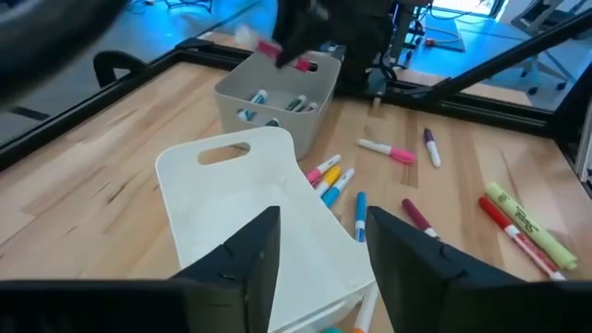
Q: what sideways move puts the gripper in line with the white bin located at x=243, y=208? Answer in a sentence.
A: My estimate is 7.3 centimetres left.
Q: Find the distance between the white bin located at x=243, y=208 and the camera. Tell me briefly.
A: Maybe 34.4 centimetres.
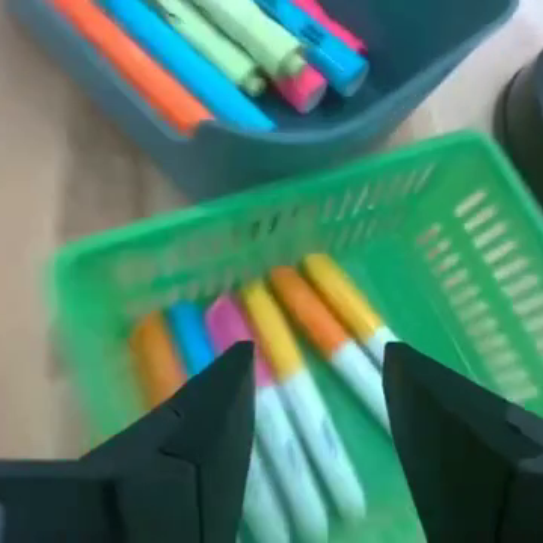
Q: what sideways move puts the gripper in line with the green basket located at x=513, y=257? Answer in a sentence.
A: My estimate is 7.6 centimetres right.
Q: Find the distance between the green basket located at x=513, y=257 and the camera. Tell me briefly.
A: Maybe 17.6 centimetres.
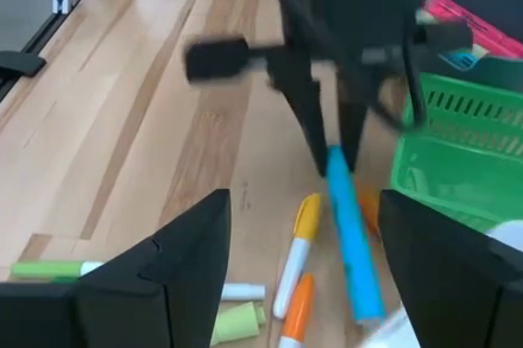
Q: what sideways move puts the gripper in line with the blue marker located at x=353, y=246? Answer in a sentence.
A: My estimate is 3.8 centimetres right.
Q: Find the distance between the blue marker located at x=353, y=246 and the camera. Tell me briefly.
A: Maybe 22.1 centimetres.
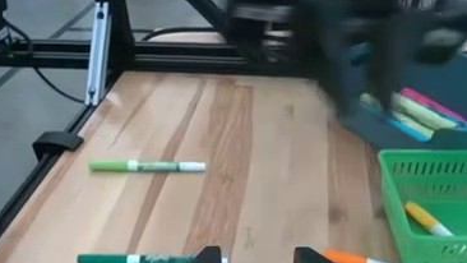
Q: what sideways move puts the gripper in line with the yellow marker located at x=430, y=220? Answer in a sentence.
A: My estimate is 18.8 centimetres right.
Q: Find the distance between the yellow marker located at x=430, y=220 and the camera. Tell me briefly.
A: Maybe 38.5 centimetres.
